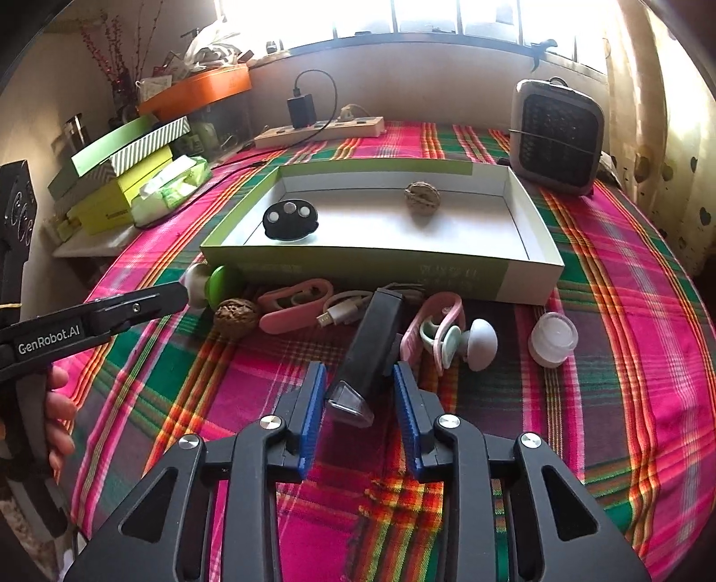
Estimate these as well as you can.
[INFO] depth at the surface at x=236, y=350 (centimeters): 16
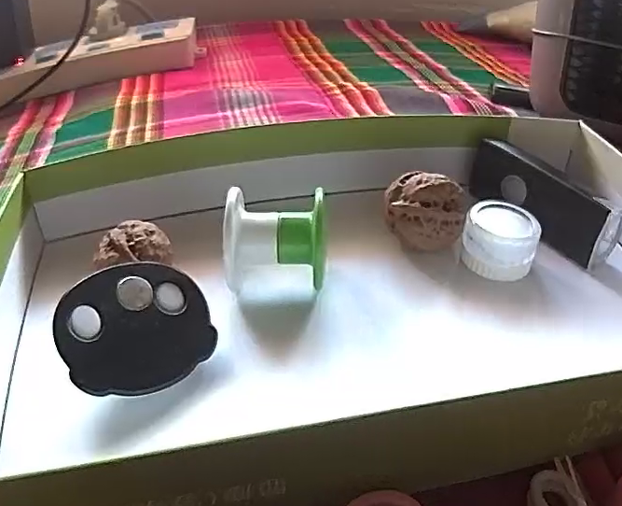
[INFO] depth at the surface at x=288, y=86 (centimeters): 37
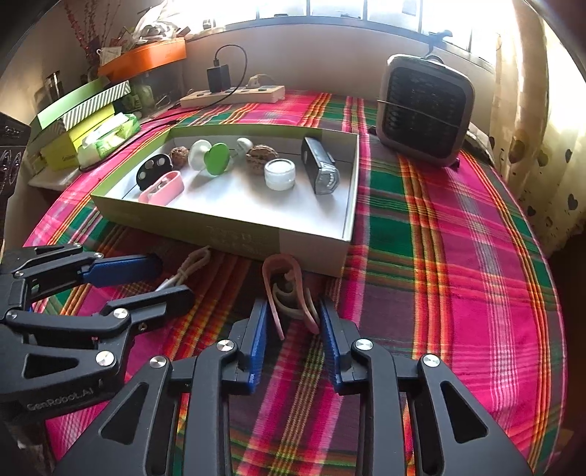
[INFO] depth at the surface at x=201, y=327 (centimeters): 12
